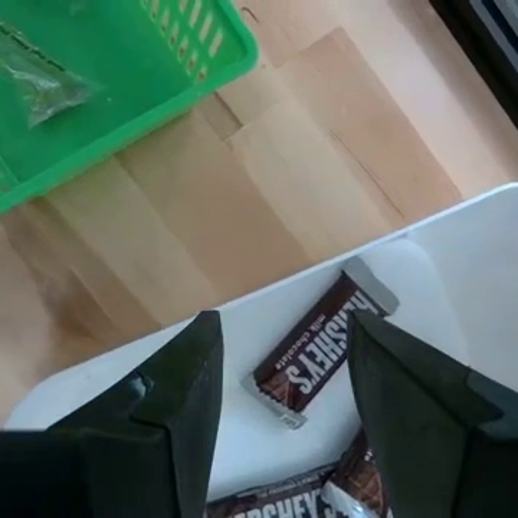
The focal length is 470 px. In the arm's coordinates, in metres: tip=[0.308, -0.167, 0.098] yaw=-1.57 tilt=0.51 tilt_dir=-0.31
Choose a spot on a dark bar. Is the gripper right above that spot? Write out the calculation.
Dark bar: pixel (320, 353)
Spot straight below the gripper: (239, 326)
Gap right in the picture: about 0.035 m
Gap up in the picture: about -0.012 m
Picture right, in the arm's axes = (cos(yaw), sin(yaw)) = (cos(-1.57), sin(-1.57)) = (0.001, -1.000)
Picture up, in the arm's axes = (-sin(yaw), cos(yaw)) = (1.000, 0.001)
Move = gap right * picture right + gap up * picture up = 0.035 * (0.001, -1.000) + (-0.012) * (1.000, 0.001) = (-0.012, -0.035) m
New position = tip + move = (0.308, -0.167) + (-0.012, -0.035) = (0.296, -0.202) m
Length of the move = sqrt((-0.012)^2 + (-0.035)^2) = 0.037 m
Lined up (within 0.02 m)? 0.037 >= 0.02, so no
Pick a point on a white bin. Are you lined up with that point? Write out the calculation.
White bin: pixel (471, 274)
Spot straight below the gripper: (239, 326)
Gap right in the picture: about 0.102 m
Gap up in the picture: about 0.024 m
Picture right, in the arm's axes = (cos(yaw), sin(yaw)) = (cos(-1.57), sin(-1.57)) = (0.001, -1.000)
Picture up, in the arm's axes = (-sin(yaw), cos(yaw)) = (1.000, 0.001)
Move = gap right * picture right + gap up * picture up = 0.102 * (0.001, -1.000) + 0.024 * (1.000, 0.001) = (0.024, -0.102) m
New position = tip + move = (0.308, -0.167) + (0.024, -0.102) = (0.332, -0.269) m
Length of the move = sqrt(0.024^2 + (-0.102)^2) = 0.105 m
Lined up (within 0.02 m)? 0.105 >= 0.02, so no
